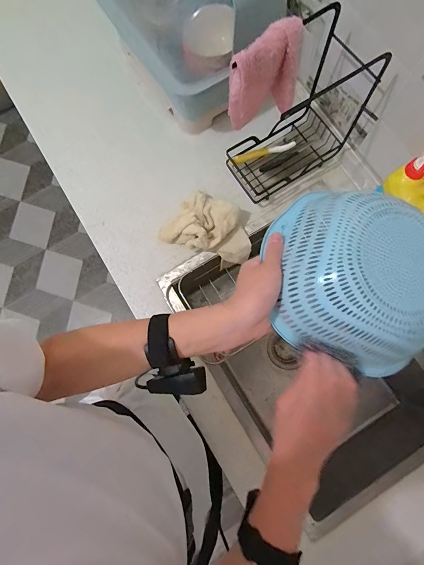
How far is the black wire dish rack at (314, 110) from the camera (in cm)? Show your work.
Opposite edges: (341, 6), (237, 182)
Actual size ~ 39.0 cm
Apparent size = sqrt((341 - 237)**2 + (182 - 6)**2) = 204 px
Focal length ~ 320 px
Distance from the camera = focal length * actual size / apparent size = 320 * 39.0 / 204 = 61.2 cm
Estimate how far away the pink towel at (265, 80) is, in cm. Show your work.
Opposite edges: (299, 18), (233, 129)
Actual size ~ 21.9 cm
Apparent size = sqrt((299 - 233)**2 + (129 - 18)**2) = 129 px
Distance from the camera = focal length * actual size / apparent size = 320 * 21.9 / 129 = 54.3 cm
